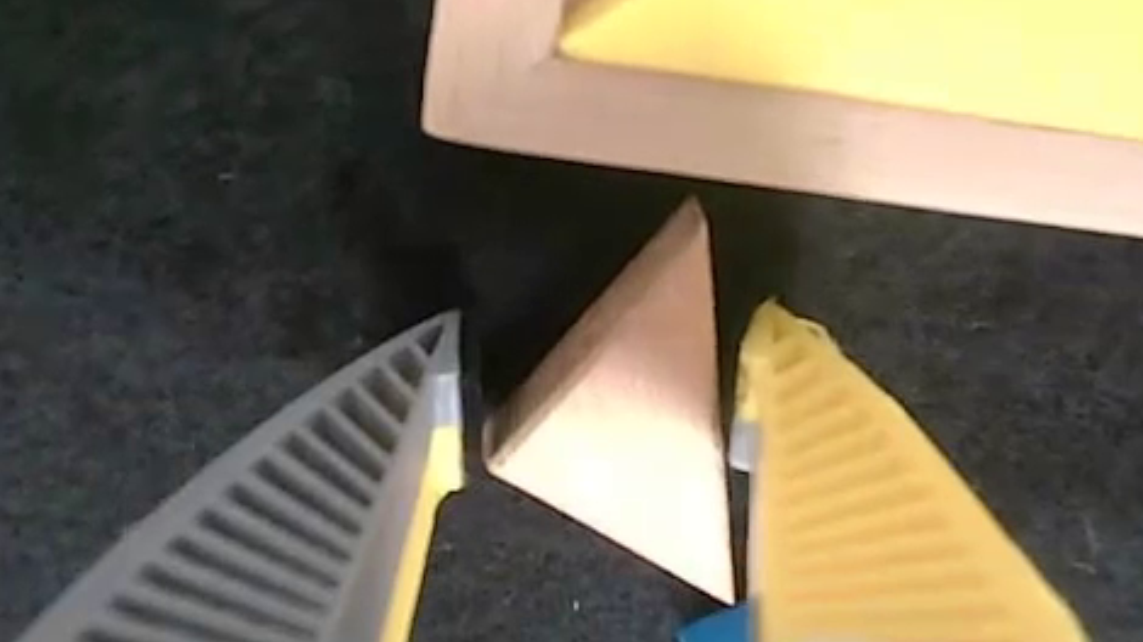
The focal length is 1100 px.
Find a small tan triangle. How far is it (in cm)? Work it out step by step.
Location: (611, 431)
Edge pixels: (495, 417), (716, 401)
Size in the image = √((716 − 495)² + (417 − 401)²) = 222 px
Physical size ≈ 2.3 cm
Distance = focal length × physical size / size in the image = 1100 × 2.3 / 222 = 11.4 cm
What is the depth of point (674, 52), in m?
0.095
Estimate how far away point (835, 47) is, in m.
0.095
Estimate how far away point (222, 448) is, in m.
0.119
